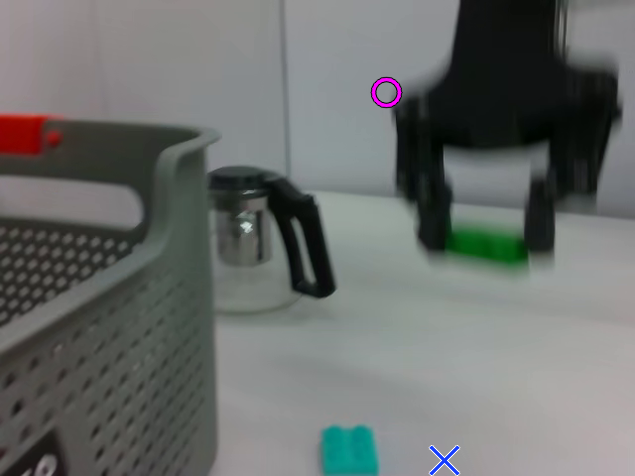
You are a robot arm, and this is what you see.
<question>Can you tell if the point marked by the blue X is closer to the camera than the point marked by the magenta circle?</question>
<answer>yes</answer>
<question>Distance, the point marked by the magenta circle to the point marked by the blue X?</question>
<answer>approx. 59.9 cm</answer>
